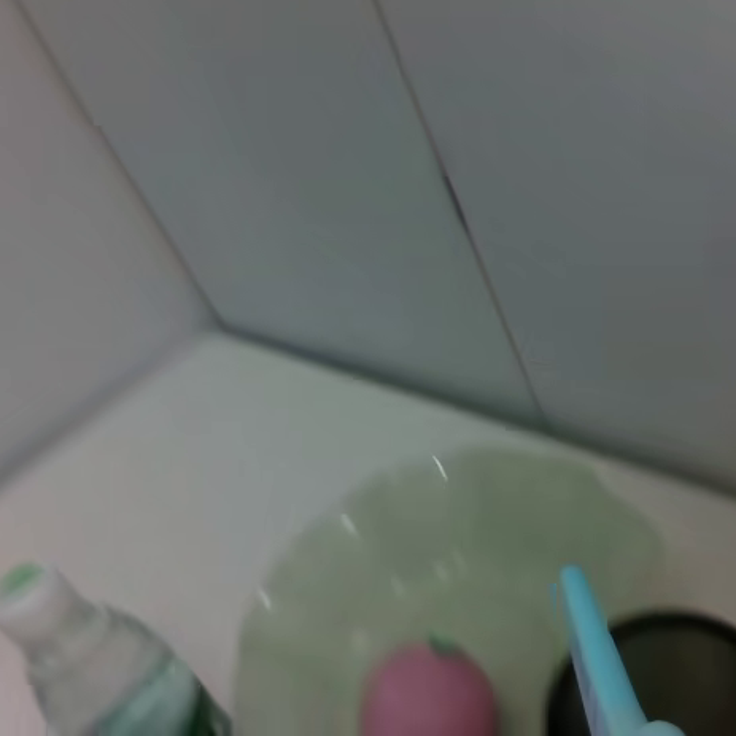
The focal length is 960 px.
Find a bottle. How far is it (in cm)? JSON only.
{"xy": [105, 676], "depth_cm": 41.2}
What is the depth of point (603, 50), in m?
0.401
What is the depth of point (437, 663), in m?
0.442
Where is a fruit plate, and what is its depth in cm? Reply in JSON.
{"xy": [452, 546], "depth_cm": 55.0}
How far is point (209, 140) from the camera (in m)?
0.695
